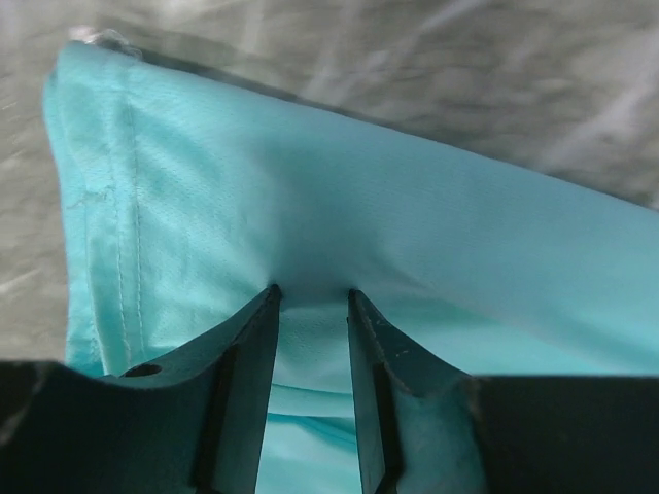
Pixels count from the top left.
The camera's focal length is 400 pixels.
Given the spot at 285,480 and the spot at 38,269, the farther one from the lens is the spot at 285,480.
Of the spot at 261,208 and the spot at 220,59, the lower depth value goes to the spot at 220,59.
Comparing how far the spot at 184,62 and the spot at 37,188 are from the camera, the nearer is the spot at 184,62.
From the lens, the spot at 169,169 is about 12.0 cm away.
